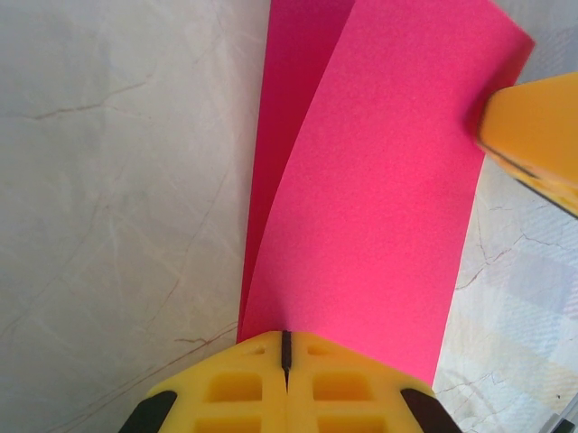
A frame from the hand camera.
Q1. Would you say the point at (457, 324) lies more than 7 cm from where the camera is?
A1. Yes

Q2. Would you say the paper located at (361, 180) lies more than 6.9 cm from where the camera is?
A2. Yes

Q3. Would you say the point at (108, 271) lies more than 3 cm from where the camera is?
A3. Yes

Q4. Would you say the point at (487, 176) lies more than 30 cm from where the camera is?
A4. No

